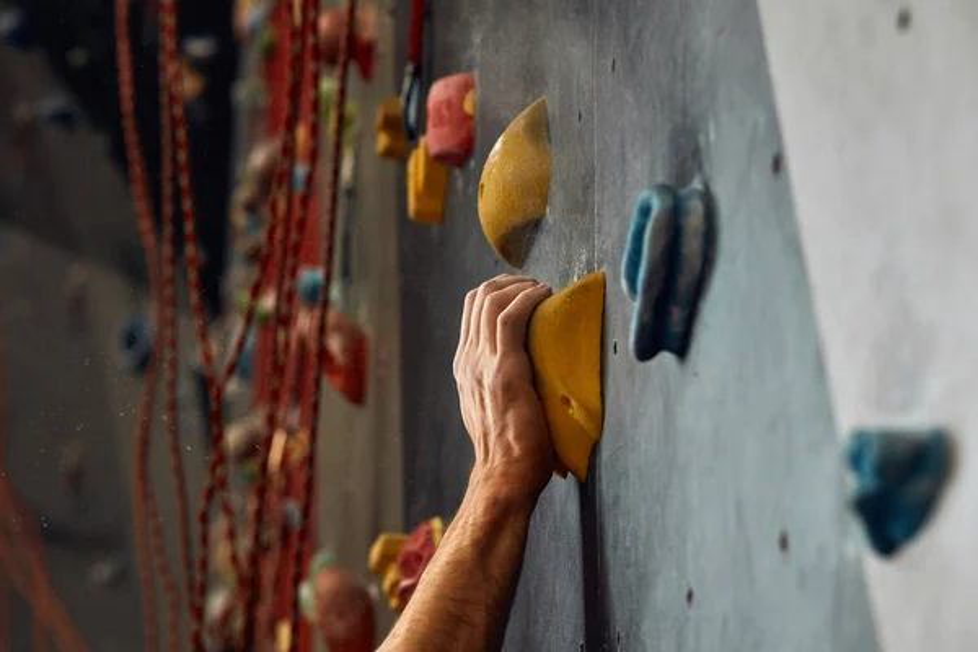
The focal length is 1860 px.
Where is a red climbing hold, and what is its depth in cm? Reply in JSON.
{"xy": [452, 119], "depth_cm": 195.0}
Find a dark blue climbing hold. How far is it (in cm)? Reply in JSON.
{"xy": [665, 268], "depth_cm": 138.5}
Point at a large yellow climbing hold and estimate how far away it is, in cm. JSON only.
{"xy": [571, 369], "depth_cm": 158.6}
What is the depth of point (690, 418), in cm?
139.3
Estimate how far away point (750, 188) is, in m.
1.310
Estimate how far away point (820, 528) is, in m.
1.218
